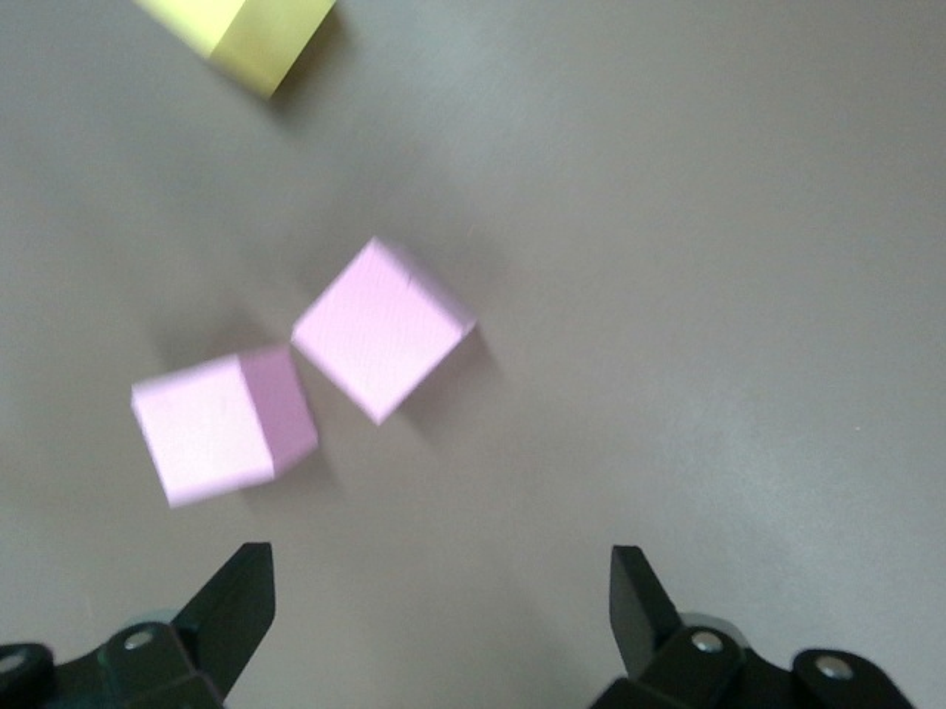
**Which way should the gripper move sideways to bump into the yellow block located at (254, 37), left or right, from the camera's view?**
Left

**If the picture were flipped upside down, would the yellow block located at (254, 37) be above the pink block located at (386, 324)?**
No

